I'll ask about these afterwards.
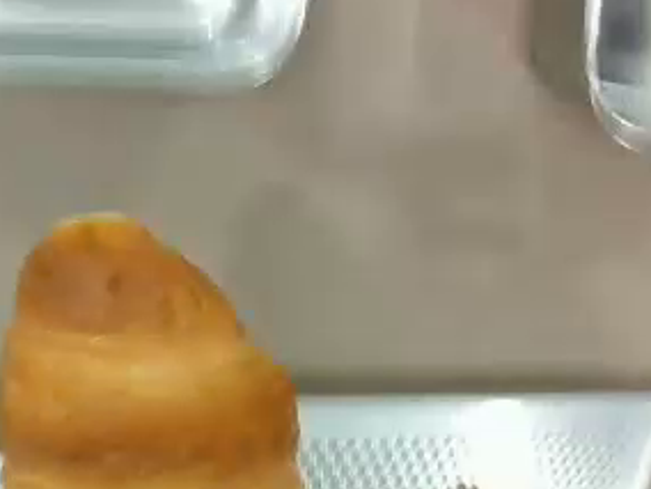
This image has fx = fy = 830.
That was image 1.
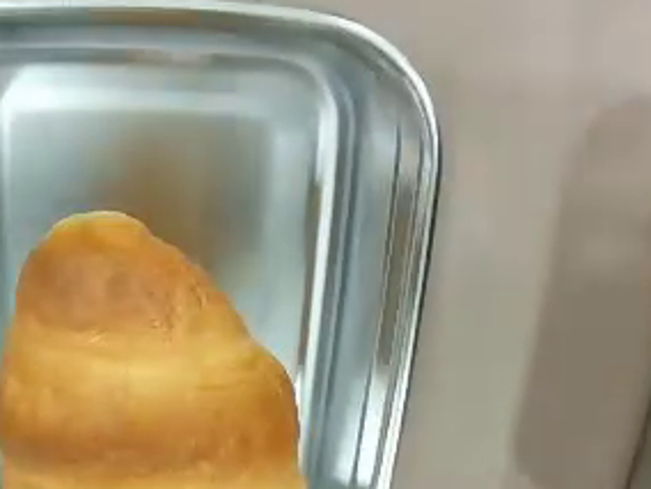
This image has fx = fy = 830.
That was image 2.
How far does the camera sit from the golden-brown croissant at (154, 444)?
103 mm.
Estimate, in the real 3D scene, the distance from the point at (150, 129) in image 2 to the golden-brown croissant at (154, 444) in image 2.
127 mm.
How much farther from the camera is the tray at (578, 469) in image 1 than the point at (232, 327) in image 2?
301 mm.
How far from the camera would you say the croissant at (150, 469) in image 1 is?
101 mm.
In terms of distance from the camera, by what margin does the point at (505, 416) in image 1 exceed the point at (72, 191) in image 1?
90 mm.
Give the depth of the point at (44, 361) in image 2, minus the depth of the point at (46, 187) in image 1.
-189 mm.
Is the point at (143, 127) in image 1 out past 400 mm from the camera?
No.
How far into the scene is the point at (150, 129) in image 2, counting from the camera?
214 mm.
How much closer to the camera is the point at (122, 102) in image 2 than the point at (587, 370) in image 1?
185 mm.
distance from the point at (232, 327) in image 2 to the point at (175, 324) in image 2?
9 mm.
